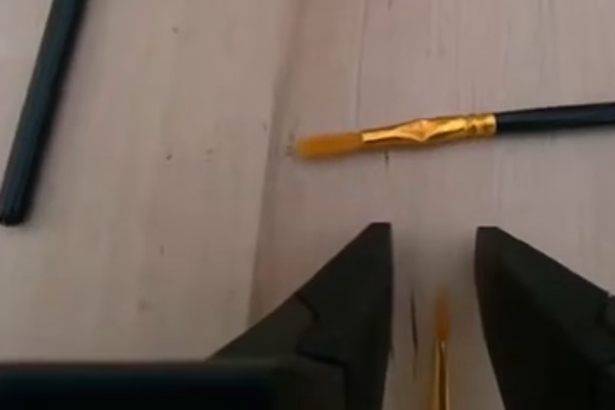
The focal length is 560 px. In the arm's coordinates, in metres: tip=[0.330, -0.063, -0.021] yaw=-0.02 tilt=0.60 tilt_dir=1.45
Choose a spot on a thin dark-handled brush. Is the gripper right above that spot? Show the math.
Thin dark-handled brush: pixel (440, 129)
Where the gripper would land: (437, 255)
Error right in the image ≈ -0.001 m
Error up in the image ≈ 0.019 m
Image right, in the arm's axes = (cos(yaw), sin(yaw)) = (cos(-0.02), sin(-0.02)) = (1.000, -0.020)
Image up, in the arm's axes = (-sin(yaw), cos(yaw)) = (0.020, 1.000)
Move = error right × image right + error up × image up = -0.001 × (1.000, -0.020) + 0.019 × (0.020, 1.000) = (-0.001, 0.019) m
Target = tip + move = (0.330, -0.063) + (-0.001, 0.019) = (0.329, -0.044) m
Distance to move = √((-0.001)² + 0.019²) = 0.019 m
Lined up (within 0.02 m)? 0.019 < 0.02, so yes
